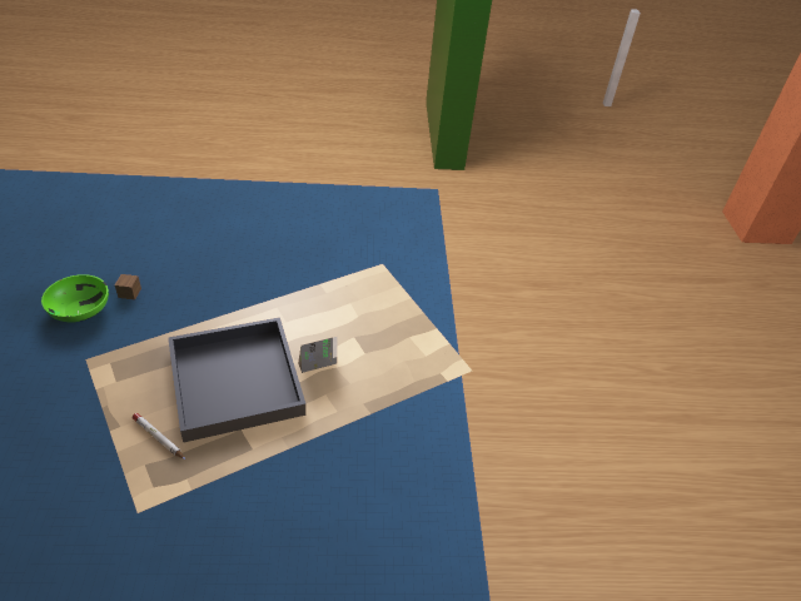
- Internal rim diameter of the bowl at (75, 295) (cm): 8.1 cm
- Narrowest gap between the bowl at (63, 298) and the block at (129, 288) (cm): 1.0 cm
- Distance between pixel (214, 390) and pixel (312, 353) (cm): 13.2 cm
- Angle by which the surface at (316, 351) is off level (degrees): 90 deg
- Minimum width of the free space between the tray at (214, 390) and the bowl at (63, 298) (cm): 11.3 cm
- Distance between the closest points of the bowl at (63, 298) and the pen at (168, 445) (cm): 17.7 cm
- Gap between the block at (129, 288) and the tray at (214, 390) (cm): 11.7 cm
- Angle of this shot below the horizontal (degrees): 43 deg
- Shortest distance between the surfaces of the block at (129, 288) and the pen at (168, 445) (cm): 21.2 cm
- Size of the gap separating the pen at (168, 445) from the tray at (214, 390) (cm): 1.0 cm
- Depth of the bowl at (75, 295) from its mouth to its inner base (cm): 2.7 cm
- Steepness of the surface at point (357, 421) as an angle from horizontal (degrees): 1 deg
